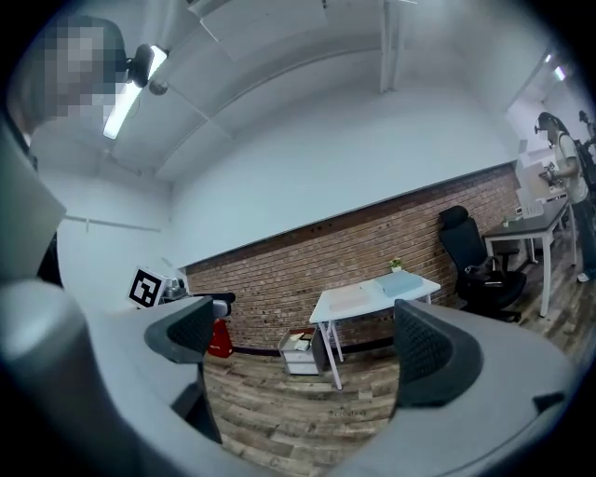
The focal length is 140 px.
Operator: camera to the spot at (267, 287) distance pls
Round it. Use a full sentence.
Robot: The z-distance from the camera to the spot at (267, 287) is 154 centimeters.
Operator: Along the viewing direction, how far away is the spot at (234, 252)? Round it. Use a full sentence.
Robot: Relative to the camera, the spot at (234, 252) sits at a depth of 174 centimeters.
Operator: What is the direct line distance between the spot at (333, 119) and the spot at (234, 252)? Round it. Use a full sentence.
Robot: The spot at (333, 119) and the spot at (234, 252) are 203 centimeters apart.
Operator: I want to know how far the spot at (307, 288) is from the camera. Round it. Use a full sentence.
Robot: The spot at (307, 288) has a depth from the camera of 139 centimeters.
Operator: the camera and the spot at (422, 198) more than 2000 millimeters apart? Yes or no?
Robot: No.
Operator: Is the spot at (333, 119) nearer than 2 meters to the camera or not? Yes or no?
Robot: Yes.
